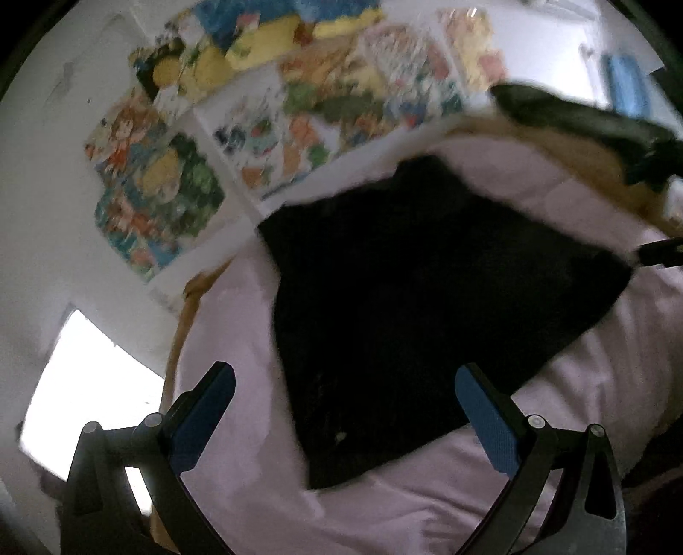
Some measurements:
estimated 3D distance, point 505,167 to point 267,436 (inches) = 26.1
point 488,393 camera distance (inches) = 3.2
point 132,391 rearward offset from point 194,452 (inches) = 36.7
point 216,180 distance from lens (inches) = 26.4
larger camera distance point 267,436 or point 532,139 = point 532,139
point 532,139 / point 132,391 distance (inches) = 77.5
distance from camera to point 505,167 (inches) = 18.1
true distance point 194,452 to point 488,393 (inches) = 4.3
